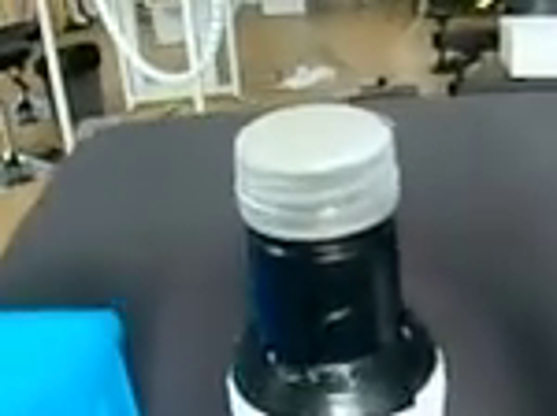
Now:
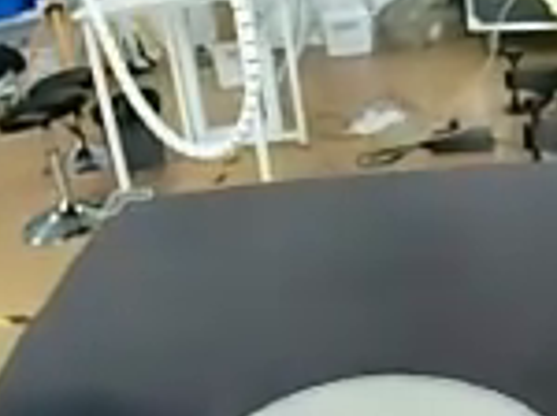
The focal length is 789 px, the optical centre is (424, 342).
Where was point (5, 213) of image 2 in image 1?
out of view
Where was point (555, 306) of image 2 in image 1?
[445, 200]
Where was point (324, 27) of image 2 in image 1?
out of view
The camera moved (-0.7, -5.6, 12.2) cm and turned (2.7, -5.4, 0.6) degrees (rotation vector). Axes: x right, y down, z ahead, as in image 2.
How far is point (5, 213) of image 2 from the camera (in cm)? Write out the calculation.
Same point in image 1: out of view, so can't triangulate
Depth by eye ≈ 253.5 cm
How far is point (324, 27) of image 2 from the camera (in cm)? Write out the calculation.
Same point in image 1: out of view, so can't triangulate
Depth by eye ≈ 377.1 cm
